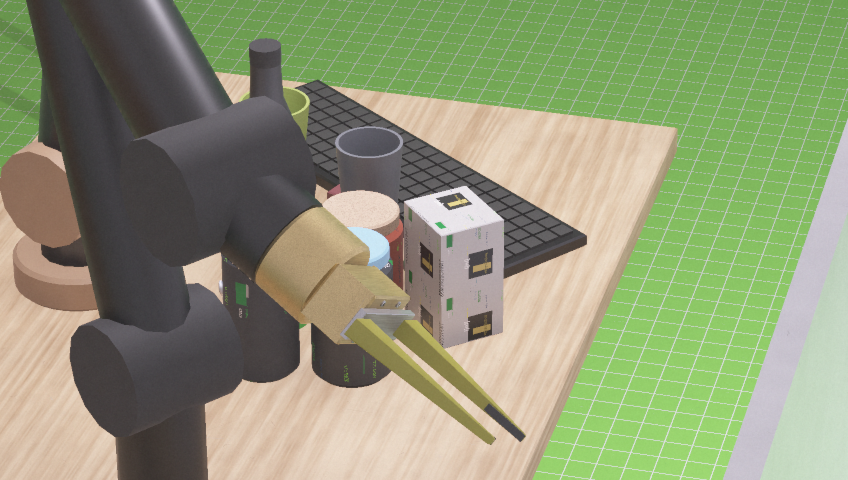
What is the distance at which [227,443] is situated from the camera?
2.774 meters

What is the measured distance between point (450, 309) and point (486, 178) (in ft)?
1.002

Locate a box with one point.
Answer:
(454,266)

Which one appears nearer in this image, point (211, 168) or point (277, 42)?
point (211, 168)

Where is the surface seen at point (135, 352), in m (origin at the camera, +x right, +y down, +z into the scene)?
(-0.226, 0.088, 2.478)

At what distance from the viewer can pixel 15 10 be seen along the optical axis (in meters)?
4.996

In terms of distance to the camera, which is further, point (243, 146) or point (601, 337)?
point (601, 337)

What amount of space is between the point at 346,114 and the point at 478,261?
0.448m

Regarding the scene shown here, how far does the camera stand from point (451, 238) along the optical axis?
2857mm

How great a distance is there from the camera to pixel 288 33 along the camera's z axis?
16.141 ft

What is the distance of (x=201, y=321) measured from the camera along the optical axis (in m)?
2.515

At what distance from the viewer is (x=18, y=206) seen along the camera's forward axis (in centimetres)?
295.0

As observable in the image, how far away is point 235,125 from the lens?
2.226 m

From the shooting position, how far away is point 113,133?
2.452 m

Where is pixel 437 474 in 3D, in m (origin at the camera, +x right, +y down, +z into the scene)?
(0.012, 0.202, 2.730)

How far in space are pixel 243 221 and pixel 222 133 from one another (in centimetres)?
6.5

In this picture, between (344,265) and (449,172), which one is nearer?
(344,265)

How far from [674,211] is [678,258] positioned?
5.20 inches
